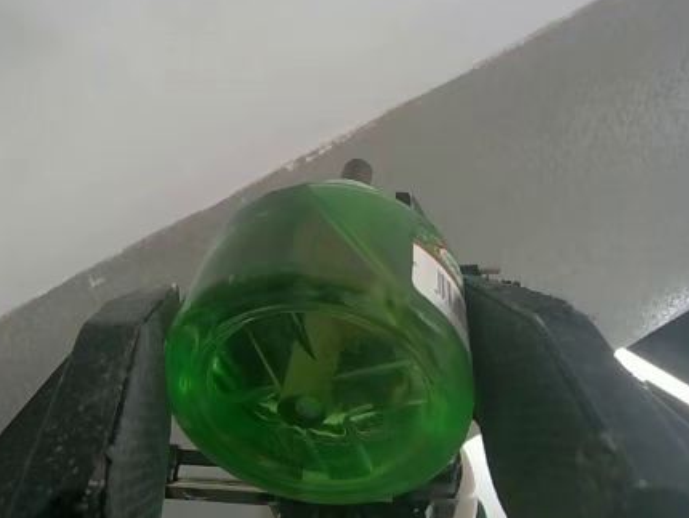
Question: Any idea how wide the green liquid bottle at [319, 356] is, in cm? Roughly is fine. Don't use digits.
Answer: four centimetres

